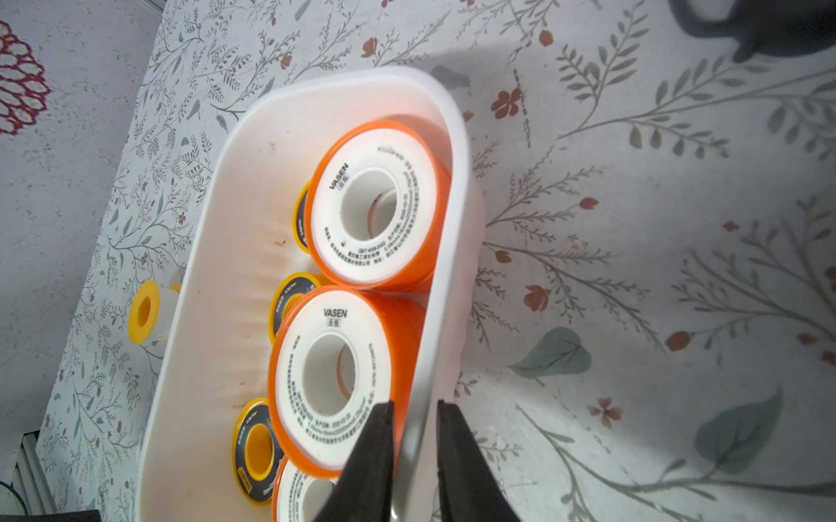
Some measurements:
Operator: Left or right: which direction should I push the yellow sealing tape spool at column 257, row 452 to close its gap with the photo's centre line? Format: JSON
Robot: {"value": "right"}
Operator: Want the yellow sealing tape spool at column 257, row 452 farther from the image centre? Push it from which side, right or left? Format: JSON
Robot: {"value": "right"}
